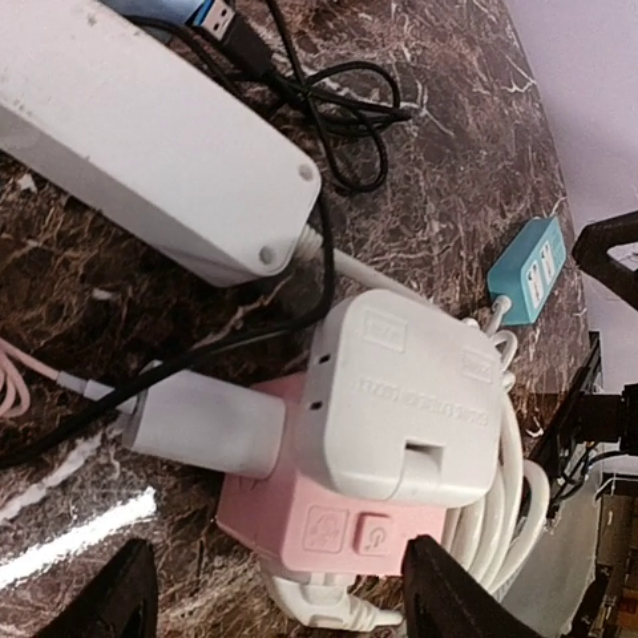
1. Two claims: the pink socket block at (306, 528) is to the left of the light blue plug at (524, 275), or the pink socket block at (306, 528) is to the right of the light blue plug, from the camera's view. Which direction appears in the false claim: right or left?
right
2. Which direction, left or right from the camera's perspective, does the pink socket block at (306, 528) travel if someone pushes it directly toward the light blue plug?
right
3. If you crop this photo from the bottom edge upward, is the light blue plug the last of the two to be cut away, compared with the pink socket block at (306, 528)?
yes
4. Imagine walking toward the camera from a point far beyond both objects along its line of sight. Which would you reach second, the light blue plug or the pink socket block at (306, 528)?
the pink socket block
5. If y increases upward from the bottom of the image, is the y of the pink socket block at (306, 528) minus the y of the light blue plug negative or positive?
negative
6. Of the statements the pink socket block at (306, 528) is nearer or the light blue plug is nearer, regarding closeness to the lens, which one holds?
the pink socket block is nearer
